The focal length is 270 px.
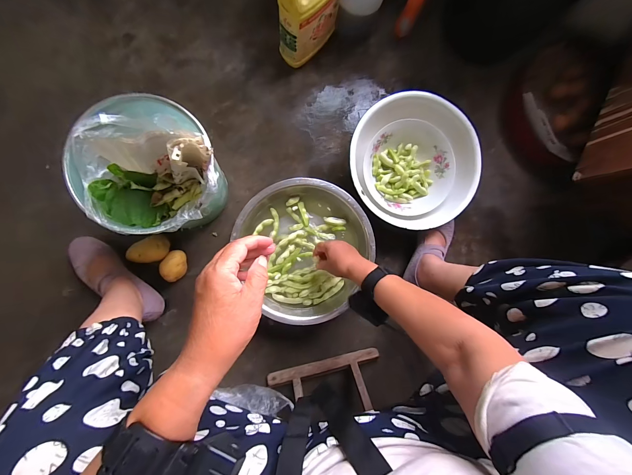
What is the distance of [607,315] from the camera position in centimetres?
27.8

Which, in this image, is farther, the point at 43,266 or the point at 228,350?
the point at 43,266

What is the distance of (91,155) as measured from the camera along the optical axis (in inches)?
16.12

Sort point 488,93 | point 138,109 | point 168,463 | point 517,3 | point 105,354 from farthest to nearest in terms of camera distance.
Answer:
point 488,93 → point 517,3 → point 138,109 → point 105,354 → point 168,463

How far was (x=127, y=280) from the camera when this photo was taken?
53.8cm

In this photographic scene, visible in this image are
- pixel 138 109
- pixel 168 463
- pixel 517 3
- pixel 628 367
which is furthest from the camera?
pixel 517 3

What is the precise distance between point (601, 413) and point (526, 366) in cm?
10.4

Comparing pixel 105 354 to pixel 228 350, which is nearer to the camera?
pixel 228 350

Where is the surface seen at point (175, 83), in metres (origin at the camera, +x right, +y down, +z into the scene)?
(-0.321, -0.349, 0.610)

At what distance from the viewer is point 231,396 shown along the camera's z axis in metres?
0.614

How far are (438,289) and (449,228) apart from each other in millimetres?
189

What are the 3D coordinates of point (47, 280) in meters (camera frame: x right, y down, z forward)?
(-0.603, 0.096, 0.601)

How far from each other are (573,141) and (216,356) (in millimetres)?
968

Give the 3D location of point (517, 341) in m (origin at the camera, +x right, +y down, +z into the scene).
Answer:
(0.252, 0.129, 0.335)

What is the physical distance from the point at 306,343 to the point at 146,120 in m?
0.555

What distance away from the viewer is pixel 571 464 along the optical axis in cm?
17.1

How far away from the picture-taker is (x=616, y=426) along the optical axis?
10.08 inches

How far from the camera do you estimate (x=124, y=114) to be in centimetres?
42.6

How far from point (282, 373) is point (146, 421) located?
1.561ft

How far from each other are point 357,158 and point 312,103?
19.5cm

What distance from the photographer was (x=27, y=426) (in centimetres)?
22.7

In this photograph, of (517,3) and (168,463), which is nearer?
(168,463)

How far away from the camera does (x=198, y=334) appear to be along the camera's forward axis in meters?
0.210
